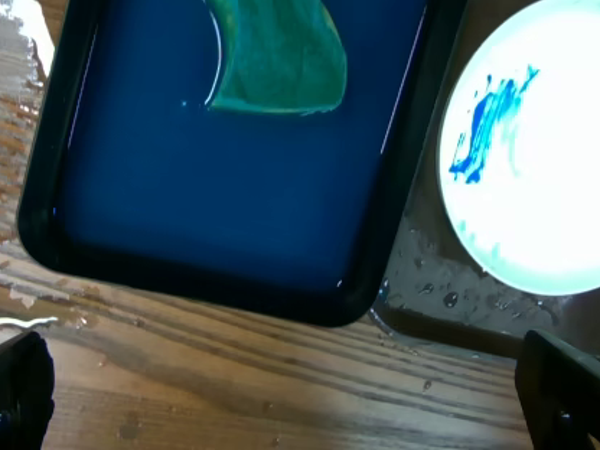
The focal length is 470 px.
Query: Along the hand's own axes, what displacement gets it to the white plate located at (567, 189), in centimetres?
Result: Move 18.7 centimetres to the right, 6.2 centimetres down and 20.6 centimetres forward.
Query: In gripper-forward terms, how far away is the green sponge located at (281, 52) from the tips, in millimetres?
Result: About 170 millimetres.
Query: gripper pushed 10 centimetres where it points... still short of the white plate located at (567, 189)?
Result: yes
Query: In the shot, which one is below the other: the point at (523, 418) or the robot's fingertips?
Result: In the shot, the point at (523, 418) is below the robot's fingertips.
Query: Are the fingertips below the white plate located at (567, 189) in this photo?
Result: Yes.
